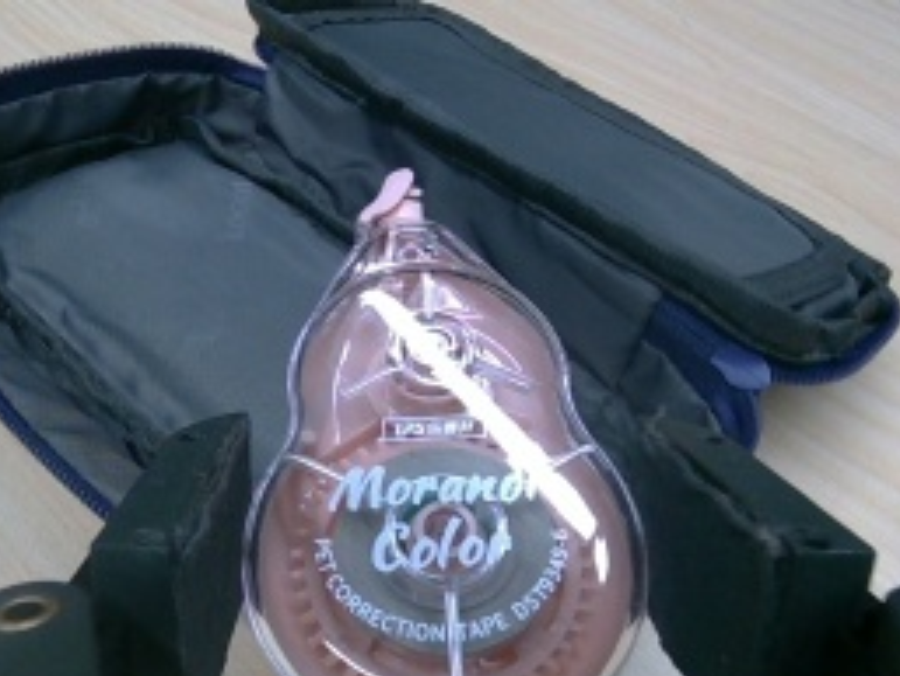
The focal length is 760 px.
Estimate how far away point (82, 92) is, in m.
0.234
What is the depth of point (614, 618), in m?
0.082
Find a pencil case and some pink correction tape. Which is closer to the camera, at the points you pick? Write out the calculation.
Pencil case: pixel (134, 183), depth ≈ 24.7 cm
Pink correction tape: pixel (442, 565), depth ≈ 8.0 cm
Depths: 8.0 < 24.7
Answer: pink correction tape
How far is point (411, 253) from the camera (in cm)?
10.7
